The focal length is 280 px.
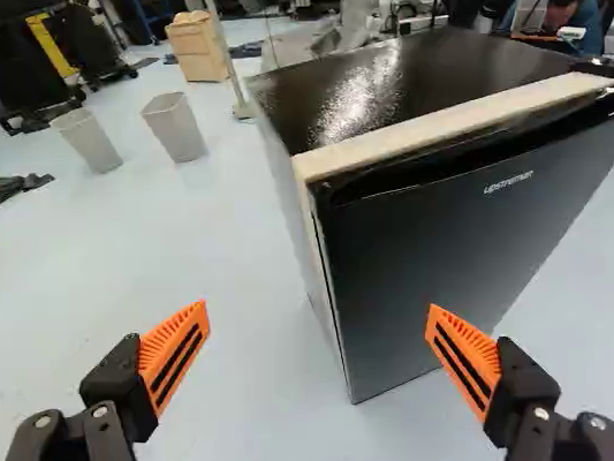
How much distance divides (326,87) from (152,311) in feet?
3.847

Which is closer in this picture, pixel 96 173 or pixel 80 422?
pixel 80 422

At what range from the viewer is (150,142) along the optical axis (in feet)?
8.237

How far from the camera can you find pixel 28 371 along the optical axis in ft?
3.561

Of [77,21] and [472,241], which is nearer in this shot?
[472,241]

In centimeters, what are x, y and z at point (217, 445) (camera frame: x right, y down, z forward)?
(-27.0, 64.7, 79.3)

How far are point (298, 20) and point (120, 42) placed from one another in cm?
394.9

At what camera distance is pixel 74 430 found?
101mm

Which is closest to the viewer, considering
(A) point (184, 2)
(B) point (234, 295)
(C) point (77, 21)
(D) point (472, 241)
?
(D) point (472, 241)

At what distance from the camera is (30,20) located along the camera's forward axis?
347.8 cm

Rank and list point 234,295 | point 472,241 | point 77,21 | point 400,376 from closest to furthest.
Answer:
point 472,241, point 400,376, point 234,295, point 77,21

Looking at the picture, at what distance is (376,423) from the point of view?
29.91 inches

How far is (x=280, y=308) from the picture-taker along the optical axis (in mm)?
1098

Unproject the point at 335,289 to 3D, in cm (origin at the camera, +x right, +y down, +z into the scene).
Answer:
(4.0, 8.2, 37.3)

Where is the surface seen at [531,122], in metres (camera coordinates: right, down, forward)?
(0.253, -0.121, 0.301)

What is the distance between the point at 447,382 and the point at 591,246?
0.877m

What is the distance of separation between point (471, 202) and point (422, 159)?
0.101m

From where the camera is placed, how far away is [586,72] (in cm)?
35.5

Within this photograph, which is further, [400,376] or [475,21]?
[475,21]

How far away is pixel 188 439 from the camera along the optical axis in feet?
2.684

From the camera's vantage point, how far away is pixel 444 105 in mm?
345

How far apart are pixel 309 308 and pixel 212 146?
170.0 centimetres

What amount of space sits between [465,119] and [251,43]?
530.3 centimetres
